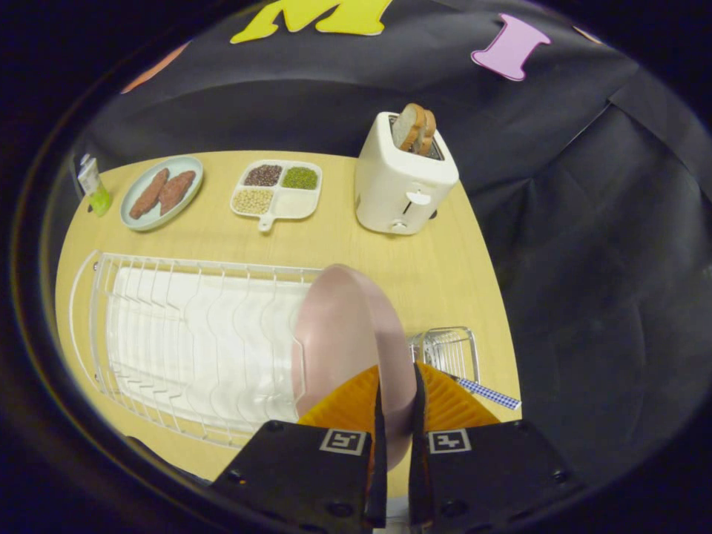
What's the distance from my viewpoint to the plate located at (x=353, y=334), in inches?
approximately 8.2 inches
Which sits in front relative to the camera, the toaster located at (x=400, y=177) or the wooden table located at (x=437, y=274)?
the toaster
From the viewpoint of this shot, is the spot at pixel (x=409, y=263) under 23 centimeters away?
no
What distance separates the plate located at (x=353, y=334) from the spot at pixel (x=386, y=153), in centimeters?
approximately 27.9 centimeters
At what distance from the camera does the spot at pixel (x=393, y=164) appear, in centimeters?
approximately 29.9 centimeters
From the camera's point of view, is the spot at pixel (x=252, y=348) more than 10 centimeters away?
yes
